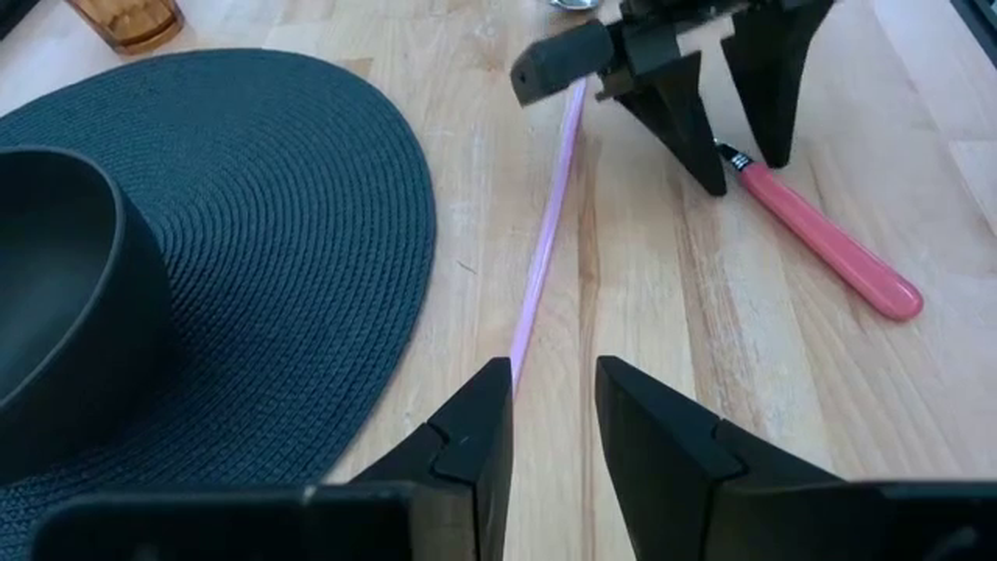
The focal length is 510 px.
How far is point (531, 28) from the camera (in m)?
0.351
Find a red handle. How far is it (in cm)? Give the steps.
Pixel: (866, 273)
Edge pixels: (743, 171), (914, 314)
Size in the image = √((914 − 743)² + (314 − 171)²) = 223 px
Actual size ≈ 9.9 cm
Depth = focal length × actual size / size in the image = 510 × 9.9 / 223 = 22.6 cm
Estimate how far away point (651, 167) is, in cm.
27.5
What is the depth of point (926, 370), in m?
0.204
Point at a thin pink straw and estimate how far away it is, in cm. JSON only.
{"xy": [517, 343], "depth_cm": 23.0}
